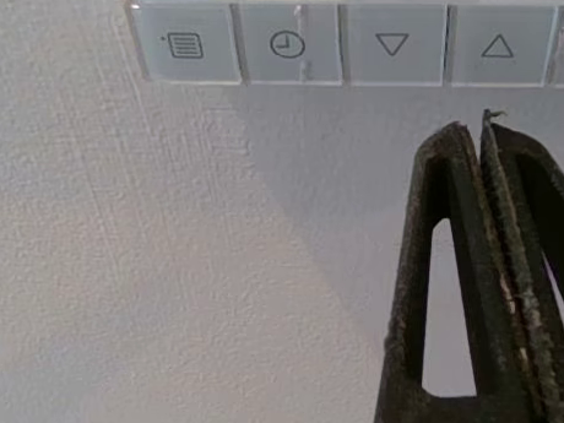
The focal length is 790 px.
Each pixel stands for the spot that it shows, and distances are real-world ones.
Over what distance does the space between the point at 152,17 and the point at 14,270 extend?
10.2 cm

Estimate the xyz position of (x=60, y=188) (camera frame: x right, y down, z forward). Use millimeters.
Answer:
(-47, -5, 177)

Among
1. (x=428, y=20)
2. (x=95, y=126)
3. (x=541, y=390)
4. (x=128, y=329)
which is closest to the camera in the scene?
(x=541, y=390)

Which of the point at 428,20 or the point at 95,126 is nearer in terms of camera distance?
the point at 428,20

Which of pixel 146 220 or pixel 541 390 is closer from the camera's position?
pixel 541 390

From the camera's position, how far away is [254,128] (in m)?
0.160

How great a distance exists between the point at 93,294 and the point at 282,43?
10.7 centimetres

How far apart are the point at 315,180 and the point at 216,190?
0.072 ft

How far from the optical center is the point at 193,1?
0.116 meters

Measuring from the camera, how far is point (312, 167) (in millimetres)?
165

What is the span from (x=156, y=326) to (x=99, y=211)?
44mm

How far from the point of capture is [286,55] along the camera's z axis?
0.122 metres

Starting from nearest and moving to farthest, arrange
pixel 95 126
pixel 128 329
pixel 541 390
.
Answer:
pixel 541 390 → pixel 95 126 → pixel 128 329

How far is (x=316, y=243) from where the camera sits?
0.183m

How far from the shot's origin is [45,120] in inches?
6.46

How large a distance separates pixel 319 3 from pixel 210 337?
0.121 metres

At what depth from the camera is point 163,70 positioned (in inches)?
4.97

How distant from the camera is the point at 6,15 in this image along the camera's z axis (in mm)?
147

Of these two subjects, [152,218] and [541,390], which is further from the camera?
[152,218]

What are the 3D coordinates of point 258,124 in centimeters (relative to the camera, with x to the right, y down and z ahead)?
(-0.4, -1.7, 15.8)

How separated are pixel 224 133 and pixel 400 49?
0.052m

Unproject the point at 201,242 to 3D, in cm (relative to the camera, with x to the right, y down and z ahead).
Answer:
(-1.8, 0.7, 18.6)

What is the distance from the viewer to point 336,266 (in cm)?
18.8
